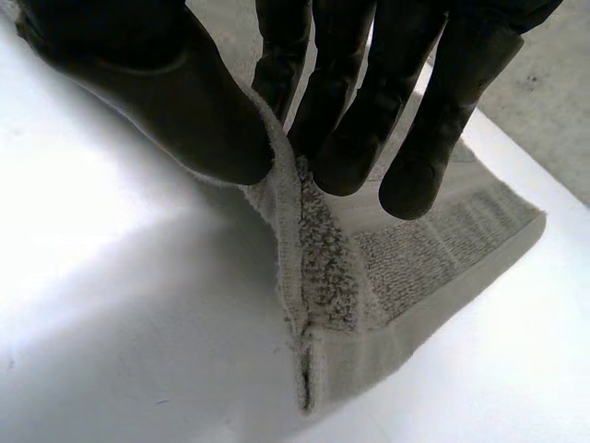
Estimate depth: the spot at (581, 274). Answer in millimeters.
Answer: Close to 375 mm.
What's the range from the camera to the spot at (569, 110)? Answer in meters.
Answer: Roughly 0.51 m from the viewpoint.
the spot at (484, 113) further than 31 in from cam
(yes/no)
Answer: No.
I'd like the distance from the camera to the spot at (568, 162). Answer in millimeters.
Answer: Somewhere near 528 mm.
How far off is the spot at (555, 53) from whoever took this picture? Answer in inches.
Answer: 20 in or so.
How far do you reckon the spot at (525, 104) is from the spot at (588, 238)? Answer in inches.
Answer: I get 9 in.
